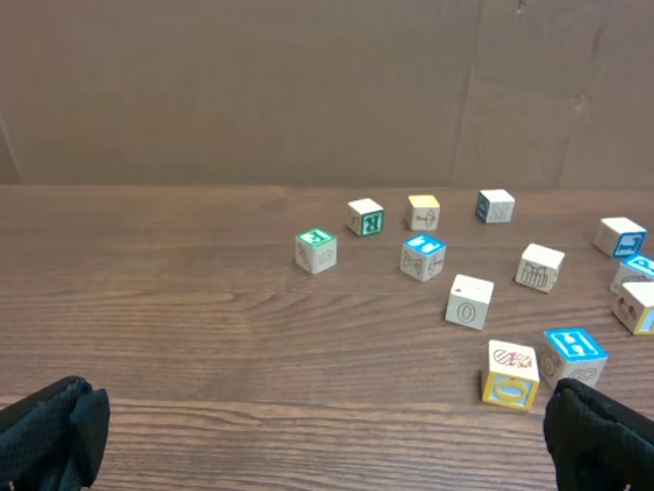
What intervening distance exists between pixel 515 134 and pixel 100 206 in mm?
544

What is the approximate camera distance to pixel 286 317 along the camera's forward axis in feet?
1.219

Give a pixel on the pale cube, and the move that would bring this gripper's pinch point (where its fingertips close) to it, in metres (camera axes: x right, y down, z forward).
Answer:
[508, 374], offset (0.119, 0.048, 0.188)

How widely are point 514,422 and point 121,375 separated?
270mm

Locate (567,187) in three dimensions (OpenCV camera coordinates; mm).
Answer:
(332, -80, 621)

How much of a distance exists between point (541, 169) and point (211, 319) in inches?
19.13

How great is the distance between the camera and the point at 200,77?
57.0 centimetres

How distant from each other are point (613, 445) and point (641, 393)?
298 millimetres

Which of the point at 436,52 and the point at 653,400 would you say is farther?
the point at 436,52

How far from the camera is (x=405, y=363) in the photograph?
330 mm

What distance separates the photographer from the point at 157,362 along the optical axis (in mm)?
324

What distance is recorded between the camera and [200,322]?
0.364m

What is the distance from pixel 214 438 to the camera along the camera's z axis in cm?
27.0

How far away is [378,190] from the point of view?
0.604m

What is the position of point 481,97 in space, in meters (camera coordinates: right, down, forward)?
(0.194, -0.186, 0.563)

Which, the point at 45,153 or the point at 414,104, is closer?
the point at 414,104

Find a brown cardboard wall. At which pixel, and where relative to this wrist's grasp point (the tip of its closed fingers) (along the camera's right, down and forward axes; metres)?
[282, 82], offset (-0.053, -0.243, 0.471)

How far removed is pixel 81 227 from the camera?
19.79 inches

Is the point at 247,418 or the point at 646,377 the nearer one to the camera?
the point at 247,418
